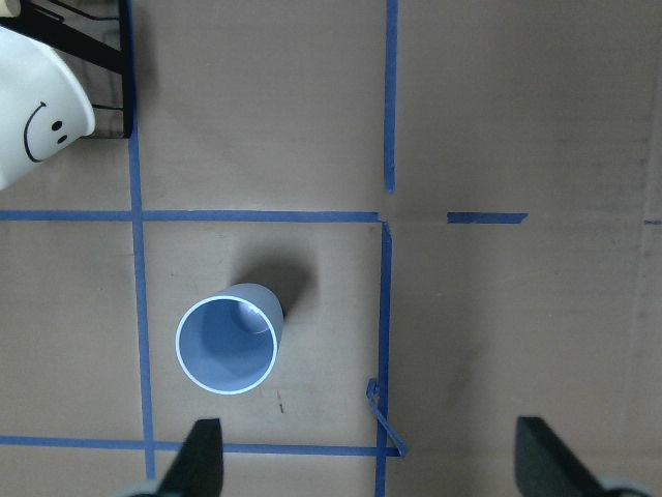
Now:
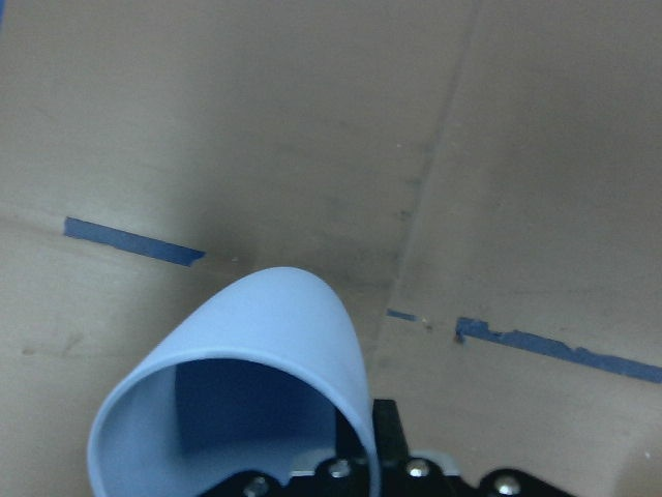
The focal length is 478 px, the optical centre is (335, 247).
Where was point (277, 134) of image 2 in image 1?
[558, 134]
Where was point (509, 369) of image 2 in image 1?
out of view
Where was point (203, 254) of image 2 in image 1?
[527, 214]
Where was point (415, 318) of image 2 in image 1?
[661, 223]
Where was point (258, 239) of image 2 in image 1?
[557, 198]
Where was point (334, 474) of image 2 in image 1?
on the gripper
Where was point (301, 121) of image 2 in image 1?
[571, 123]
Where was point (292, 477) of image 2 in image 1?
on the gripper
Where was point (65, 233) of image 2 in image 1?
[449, 221]
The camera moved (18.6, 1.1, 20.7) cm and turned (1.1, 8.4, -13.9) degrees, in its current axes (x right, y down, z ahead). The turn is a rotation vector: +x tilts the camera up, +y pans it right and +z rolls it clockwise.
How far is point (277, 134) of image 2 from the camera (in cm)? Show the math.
Match in image 1: (558, 134)
Lens distortion: small
Corrected for the turn = (558, 134) rotated by (-1.1, -8.4, 13.9) degrees = (495, 195)
Disparity in x = 495 − 277 = 218 px
Pixels from centre = 495 − 335 = 160 px
Depth = (focal length × move right − pixels from centre × move ahead) ÷ disparity = (478 × 18.6 − 160 × 20.7) ÷ 218 = (8890.8 − 3312) ÷ 218 = 5578.8 ÷ 218 = 25.6 cm
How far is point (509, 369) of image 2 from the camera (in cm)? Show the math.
Match in image 1: out of view, so can't triangulate
Estimated depth ≈ 28.2 cm
